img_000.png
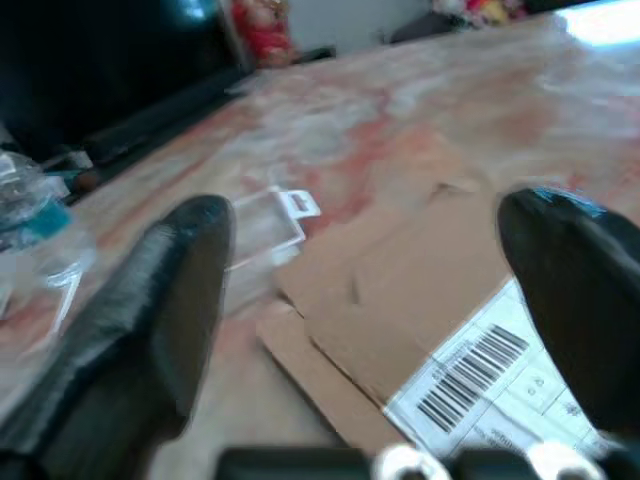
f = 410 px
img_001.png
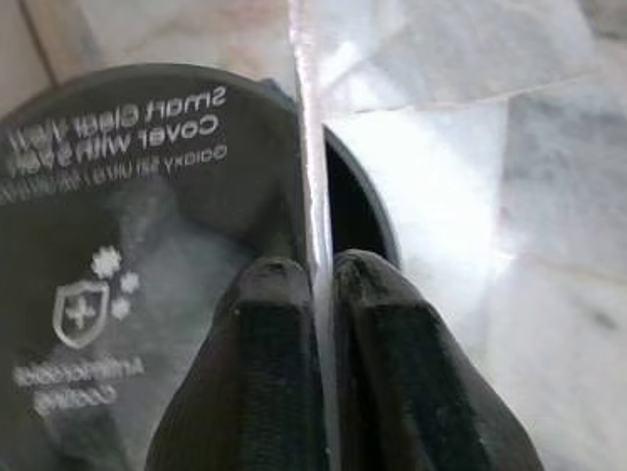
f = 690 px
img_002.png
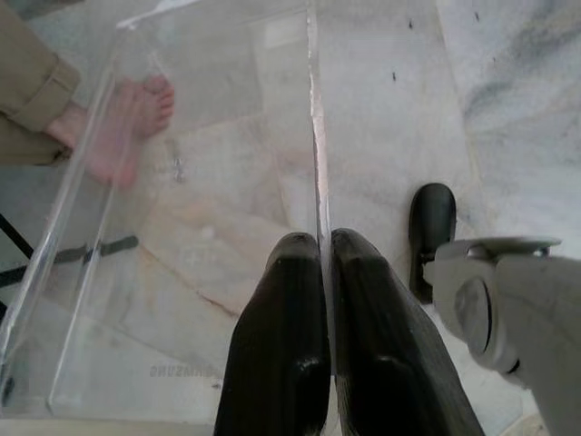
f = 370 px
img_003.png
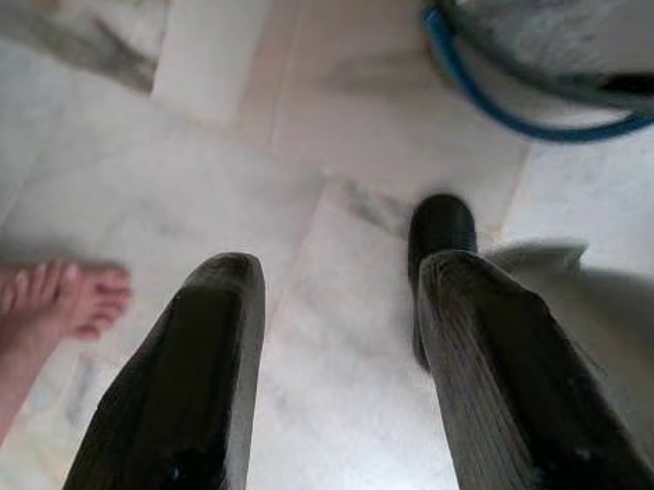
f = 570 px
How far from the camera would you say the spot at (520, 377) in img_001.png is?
75.7 cm
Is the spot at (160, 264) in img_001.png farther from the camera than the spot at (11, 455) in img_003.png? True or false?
false
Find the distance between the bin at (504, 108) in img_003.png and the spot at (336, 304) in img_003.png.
30.2 cm
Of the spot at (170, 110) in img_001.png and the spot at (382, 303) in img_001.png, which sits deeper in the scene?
the spot at (170, 110) in img_001.png
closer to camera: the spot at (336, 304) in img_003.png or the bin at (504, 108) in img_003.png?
the bin at (504, 108) in img_003.png
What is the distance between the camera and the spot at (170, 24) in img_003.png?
65.3 cm
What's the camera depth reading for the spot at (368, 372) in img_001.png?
7.0 cm
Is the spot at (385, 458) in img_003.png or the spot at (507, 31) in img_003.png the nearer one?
the spot at (507, 31) in img_003.png
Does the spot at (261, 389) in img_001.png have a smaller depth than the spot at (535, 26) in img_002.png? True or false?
true
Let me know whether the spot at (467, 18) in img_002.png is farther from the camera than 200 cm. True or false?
false
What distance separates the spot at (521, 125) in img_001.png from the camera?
84.4 cm
